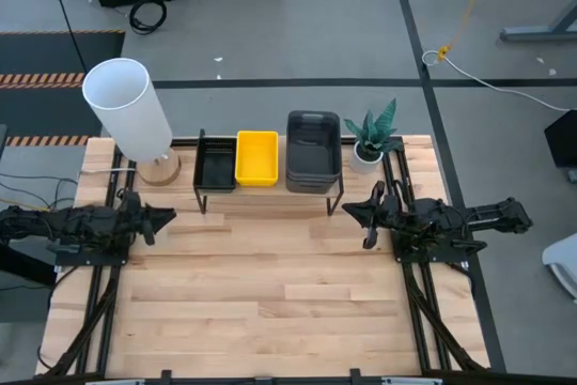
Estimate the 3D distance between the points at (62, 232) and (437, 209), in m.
0.894
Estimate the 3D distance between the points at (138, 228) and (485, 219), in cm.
88.9
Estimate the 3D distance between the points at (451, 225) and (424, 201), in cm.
12.4
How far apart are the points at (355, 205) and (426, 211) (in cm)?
17.3
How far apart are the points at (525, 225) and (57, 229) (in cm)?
118.4
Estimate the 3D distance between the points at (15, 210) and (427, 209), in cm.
101.6
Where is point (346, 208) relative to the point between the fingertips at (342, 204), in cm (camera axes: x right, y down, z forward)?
0.9, 0.8, -1.0
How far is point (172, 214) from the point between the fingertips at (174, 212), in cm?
2.1
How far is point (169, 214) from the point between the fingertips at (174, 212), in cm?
2.8
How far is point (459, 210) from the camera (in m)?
0.870
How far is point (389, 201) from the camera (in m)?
0.817
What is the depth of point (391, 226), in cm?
86.5
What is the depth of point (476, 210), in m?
0.868
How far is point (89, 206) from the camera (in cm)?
84.0
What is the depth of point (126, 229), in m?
0.869
